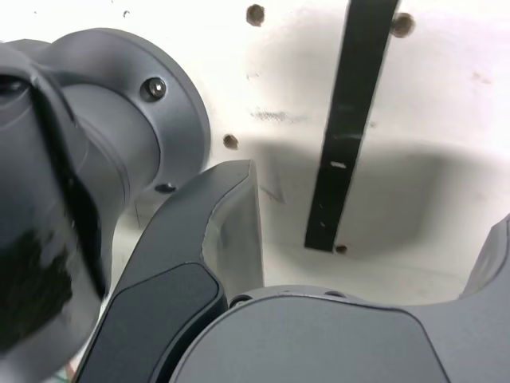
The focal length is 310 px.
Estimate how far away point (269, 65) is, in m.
0.152
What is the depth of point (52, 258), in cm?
10.7
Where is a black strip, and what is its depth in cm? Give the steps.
Position in the image: (346, 136)
Edges: (328, 119), (366, 126)
Size in pixels = sqrt((366 - 328)^2 + (126 - 119)^2) = 39 px
True size: about 1.9 cm
Depth = focal length * true size / size in pixels = 310 * 1.9 / 39 = 15.1 cm
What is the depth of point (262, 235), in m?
0.218
